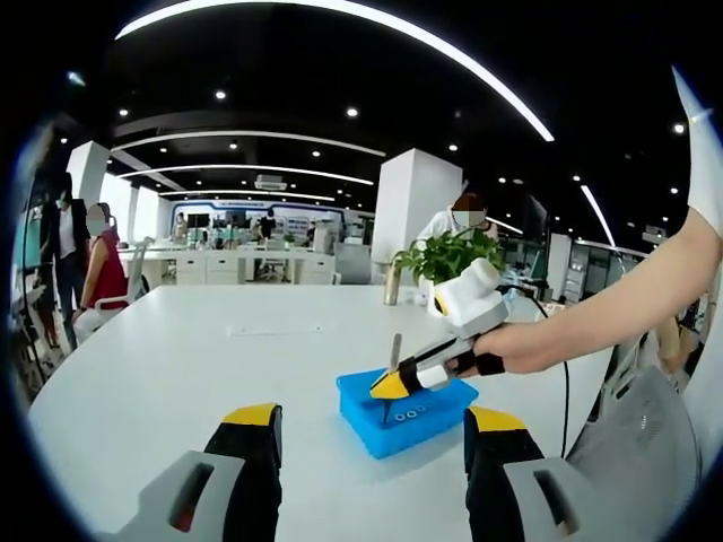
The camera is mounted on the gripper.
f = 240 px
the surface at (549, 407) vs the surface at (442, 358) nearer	The surface at (442, 358).
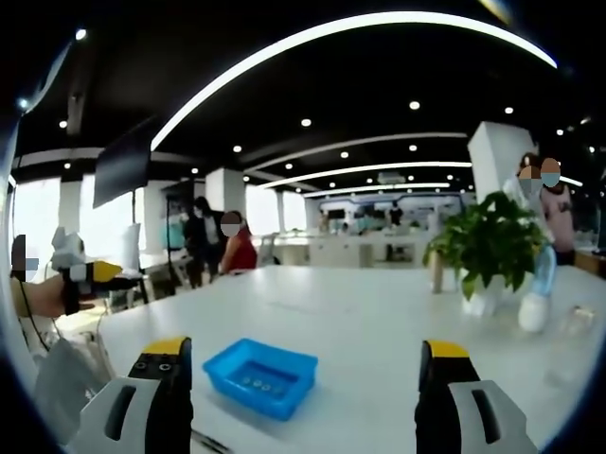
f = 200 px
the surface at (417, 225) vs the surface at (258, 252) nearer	The surface at (258, 252).
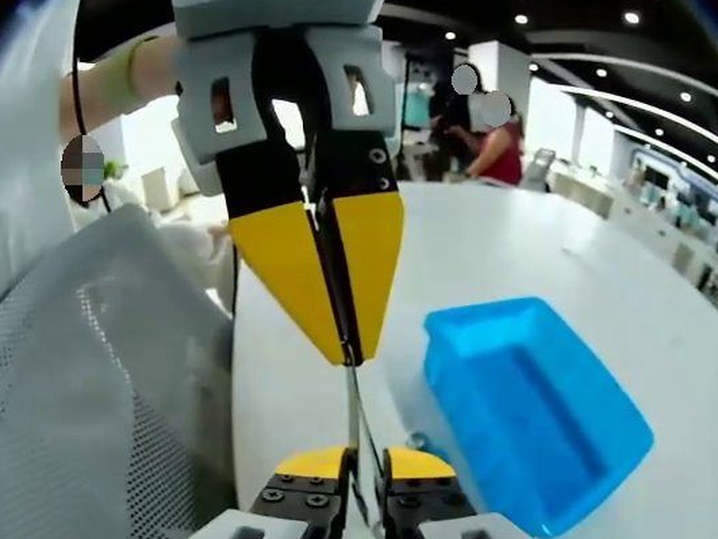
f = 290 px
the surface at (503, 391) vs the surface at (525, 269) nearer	The surface at (503, 391).
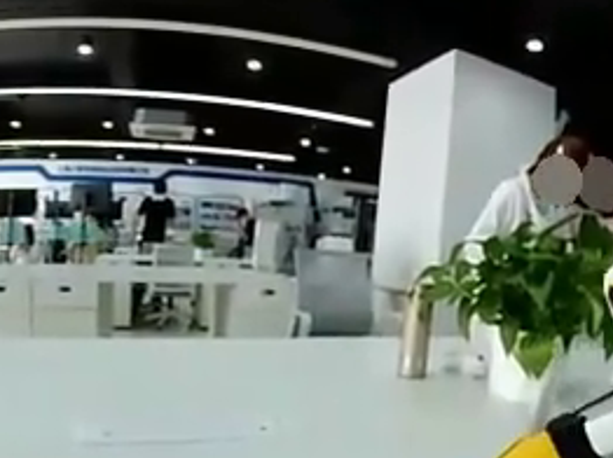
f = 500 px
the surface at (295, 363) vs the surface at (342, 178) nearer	The surface at (295, 363).
